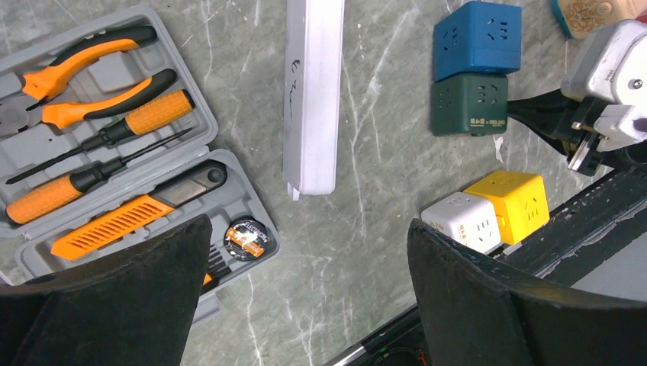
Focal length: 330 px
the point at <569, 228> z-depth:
45.4 cm.
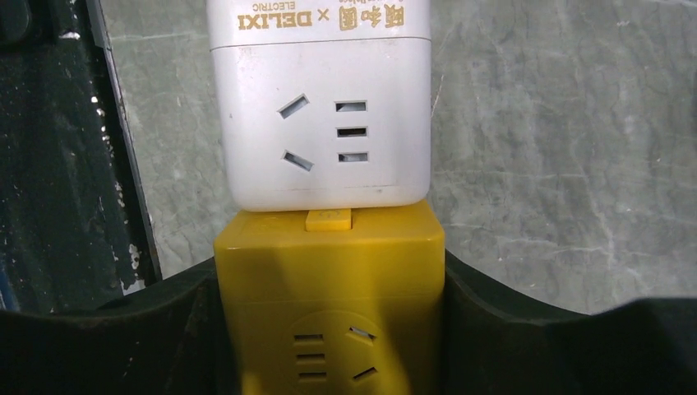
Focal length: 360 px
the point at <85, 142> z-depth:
14.9 cm.
